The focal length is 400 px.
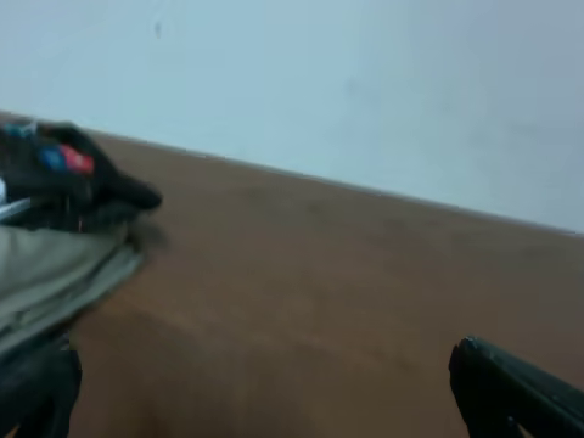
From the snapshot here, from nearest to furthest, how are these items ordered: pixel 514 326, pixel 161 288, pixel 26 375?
pixel 26 375 → pixel 161 288 → pixel 514 326

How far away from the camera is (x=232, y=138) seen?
602 millimetres

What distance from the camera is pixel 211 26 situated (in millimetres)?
530

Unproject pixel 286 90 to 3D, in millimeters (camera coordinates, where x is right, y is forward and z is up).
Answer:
(-9, 566, 183)

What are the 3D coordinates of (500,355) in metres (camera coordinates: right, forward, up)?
(0.042, 0.081, -0.028)

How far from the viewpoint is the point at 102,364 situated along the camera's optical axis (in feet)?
0.868

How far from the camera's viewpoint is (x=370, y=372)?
1.045 ft

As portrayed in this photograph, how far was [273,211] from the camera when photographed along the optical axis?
50.9cm

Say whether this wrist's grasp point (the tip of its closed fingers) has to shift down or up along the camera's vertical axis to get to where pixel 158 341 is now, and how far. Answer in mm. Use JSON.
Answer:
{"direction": "down", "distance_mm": 59}

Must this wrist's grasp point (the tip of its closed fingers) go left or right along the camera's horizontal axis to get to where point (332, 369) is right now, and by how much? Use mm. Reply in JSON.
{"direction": "right", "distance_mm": 38}

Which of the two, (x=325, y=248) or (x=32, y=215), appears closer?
(x=32, y=215)

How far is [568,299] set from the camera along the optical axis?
48.3 centimetres

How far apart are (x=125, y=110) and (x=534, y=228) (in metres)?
0.667

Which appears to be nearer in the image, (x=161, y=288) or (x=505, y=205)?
(x=161, y=288)

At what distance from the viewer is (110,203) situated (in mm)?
288

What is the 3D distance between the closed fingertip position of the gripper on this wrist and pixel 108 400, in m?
0.203

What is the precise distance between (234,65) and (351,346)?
16.17 inches

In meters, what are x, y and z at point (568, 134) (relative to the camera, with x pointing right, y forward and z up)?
(0.388, 0.576, 0.119)

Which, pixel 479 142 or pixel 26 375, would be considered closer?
pixel 26 375

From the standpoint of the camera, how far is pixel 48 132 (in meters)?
0.358

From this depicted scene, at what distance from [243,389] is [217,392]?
0.063ft

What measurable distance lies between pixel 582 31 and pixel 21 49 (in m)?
0.764

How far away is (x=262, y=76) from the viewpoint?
557mm

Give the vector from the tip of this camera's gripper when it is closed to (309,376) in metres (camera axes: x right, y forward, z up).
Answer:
(0.020, 0.205, -0.086)

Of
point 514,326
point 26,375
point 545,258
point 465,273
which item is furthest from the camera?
point 545,258

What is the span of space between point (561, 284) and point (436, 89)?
0.298 metres

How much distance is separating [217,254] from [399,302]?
0.191 m
